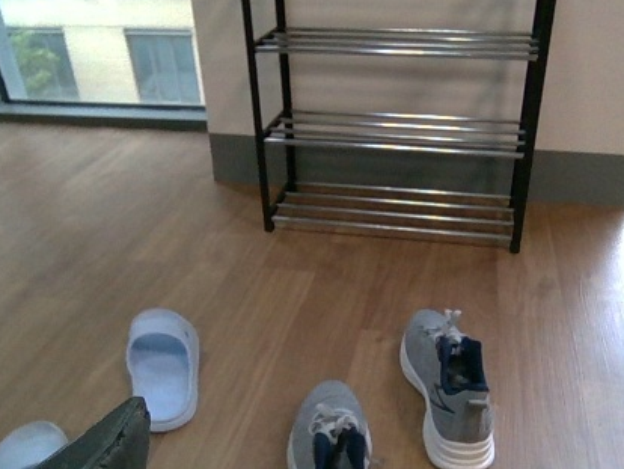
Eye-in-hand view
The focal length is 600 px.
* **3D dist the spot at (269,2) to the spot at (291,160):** 35.8 centimeters
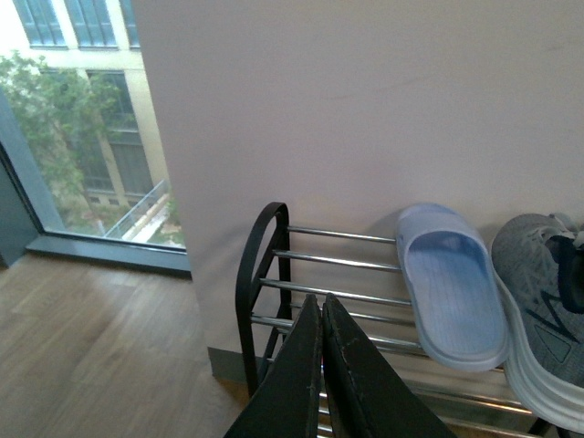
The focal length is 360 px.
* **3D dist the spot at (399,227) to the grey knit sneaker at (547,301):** 19.3 centimeters
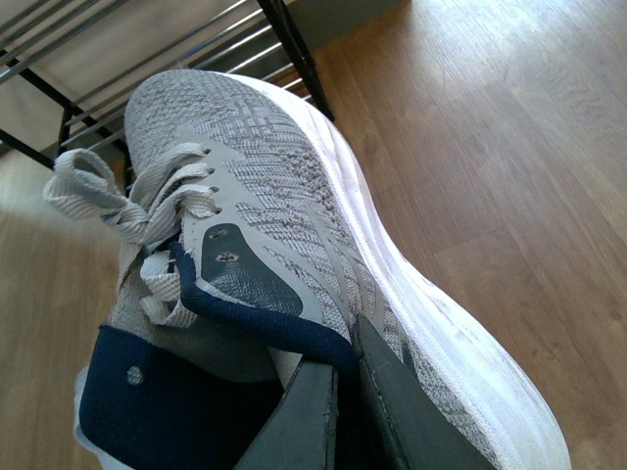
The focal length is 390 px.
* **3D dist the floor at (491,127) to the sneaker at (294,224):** 61.5 centimeters
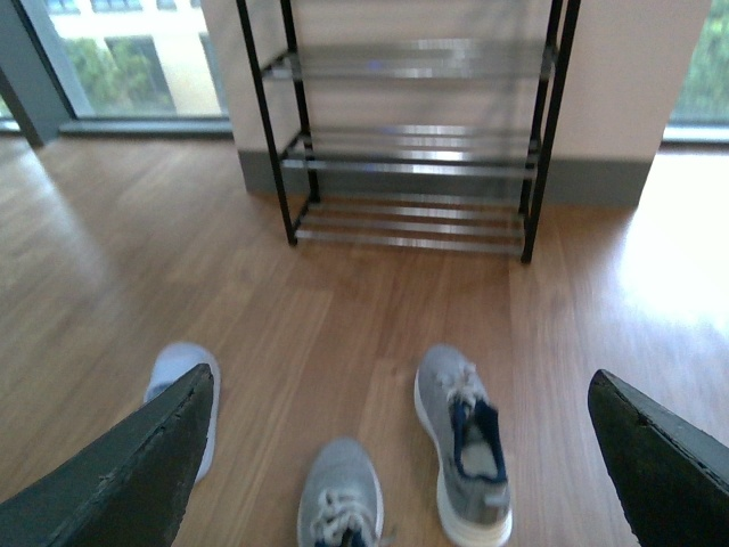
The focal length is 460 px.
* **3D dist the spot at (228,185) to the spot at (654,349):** 107.8 centimeters
